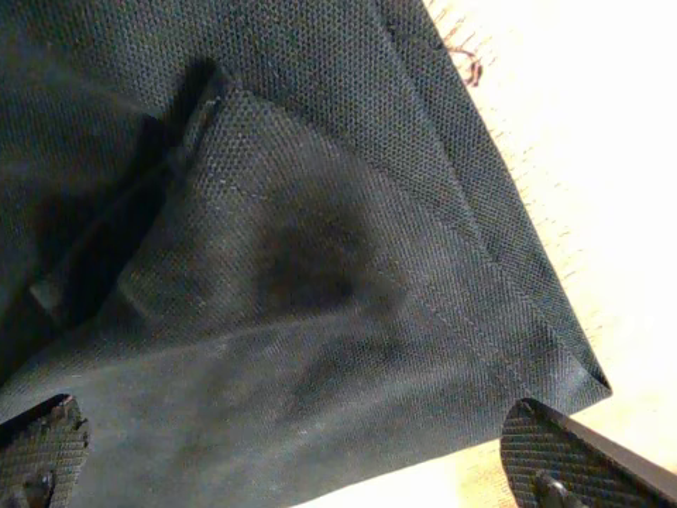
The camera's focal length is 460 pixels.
Q1. What's the camera's distance to the point at x=2, y=306?
A1. 115 millimetres.

Q2. How far away does the point at x=491, y=50 sit from the point where this was shot?
A2. 85 millimetres.

Q3. If you stretched a string from the point at x=7, y=205 straight to the point at x=394, y=210, how long would it be?
A3. 88 millimetres.

Q4. I want to know how far the point at x=394, y=210 is from the camera.
A4. 99 millimetres.

Q5. Say how much deeper the point at x=604, y=223 sits than the point at x=78, y=419.
A5. 21 millimetres.

Q6. Need the farther of the point at x=7, y=205 and the point at x=421, y=407 from the camera.
A6. The point at x=421, y=407.

